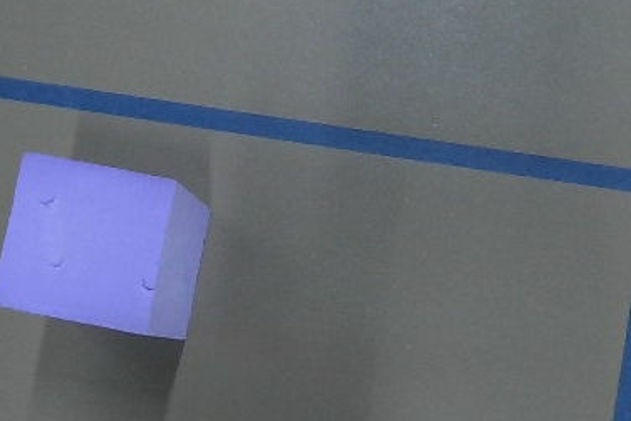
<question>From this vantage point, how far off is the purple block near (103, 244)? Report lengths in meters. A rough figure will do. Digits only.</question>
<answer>0.29</answer>
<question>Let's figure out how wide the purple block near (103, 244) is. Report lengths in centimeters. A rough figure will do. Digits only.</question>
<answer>8</answer>
